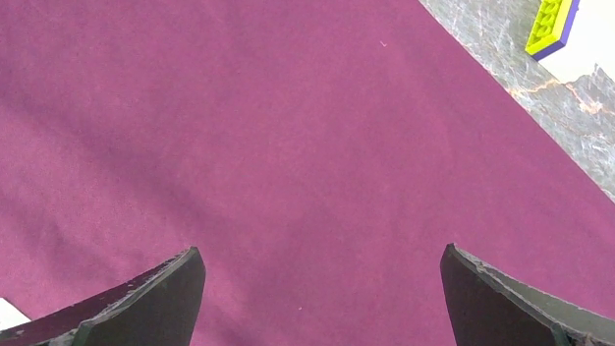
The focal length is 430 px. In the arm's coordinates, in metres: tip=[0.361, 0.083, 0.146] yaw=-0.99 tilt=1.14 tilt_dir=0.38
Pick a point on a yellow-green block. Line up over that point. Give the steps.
Yellow-green block: pixel (555, 12)
Where the gripper would land: (239, 276)
Offset right in the picture: about 0.288 m
Offset up in the picture: about 0.256 m
Picture right, in the arm's axes = (cos(yaw), sin(yaw)) = (cos(-0.99), sin(-0.99)) = (0.549, -0.836)
Picture up, in the arm's axes = (-sin(yaw), cos(yaw)) = (0.836, 0.549)
Move = offset right * picture right + offset up * picture up = 0.288 * (0.549, -0.836) + 0.256 * (0.836, 0.549) = (0.372, -0.100) m
New position = tip + move = (0.361, 0.083) + (0.372, -0.100) = (0.733, -0.017) m
Distance to move = sqrt(0.372^2 + (-0.100)^2) = 0.385 m
Lined up to begin with (within 0.02 m)? 0.385 >= 0.02, so no
